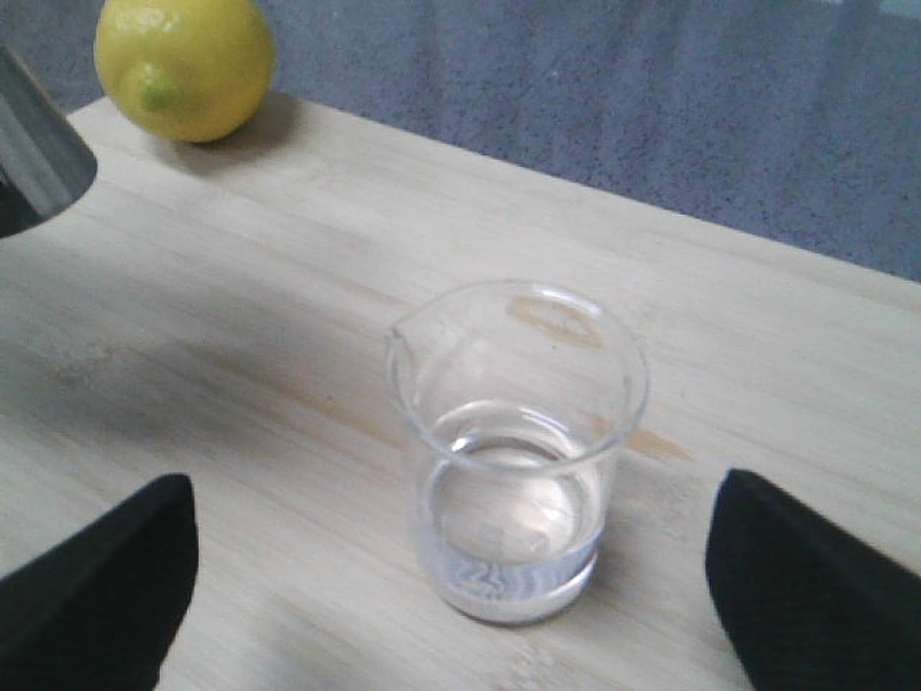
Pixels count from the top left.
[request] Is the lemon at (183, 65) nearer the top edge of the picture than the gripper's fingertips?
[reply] yes
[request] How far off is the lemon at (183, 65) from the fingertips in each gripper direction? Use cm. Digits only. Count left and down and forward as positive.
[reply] [10.5, -7.0, 18.9]
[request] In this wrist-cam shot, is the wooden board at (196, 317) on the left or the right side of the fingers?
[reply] left
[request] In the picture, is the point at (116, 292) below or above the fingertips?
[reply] above
